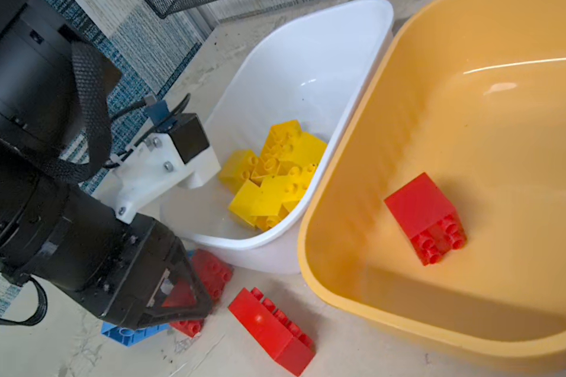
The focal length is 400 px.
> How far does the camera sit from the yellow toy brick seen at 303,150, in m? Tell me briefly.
0.35 meters.
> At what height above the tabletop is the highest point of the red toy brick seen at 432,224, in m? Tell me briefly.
It reaches 0.04 meters.
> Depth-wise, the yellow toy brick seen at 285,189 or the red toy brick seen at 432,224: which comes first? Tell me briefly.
The red toy brick is nearer.
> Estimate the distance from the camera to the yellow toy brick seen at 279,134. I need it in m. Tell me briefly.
0.39 meters, roughly.
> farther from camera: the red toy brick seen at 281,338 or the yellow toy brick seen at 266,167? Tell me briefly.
That would be the yellow toy brick.
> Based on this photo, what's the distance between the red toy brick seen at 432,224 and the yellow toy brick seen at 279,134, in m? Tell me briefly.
About 0.20 meters.
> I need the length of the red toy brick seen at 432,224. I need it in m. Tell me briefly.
It comes to about 0.05 meters.
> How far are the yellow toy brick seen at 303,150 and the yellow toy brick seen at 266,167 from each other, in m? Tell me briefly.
That's roughly 0.04 meters.
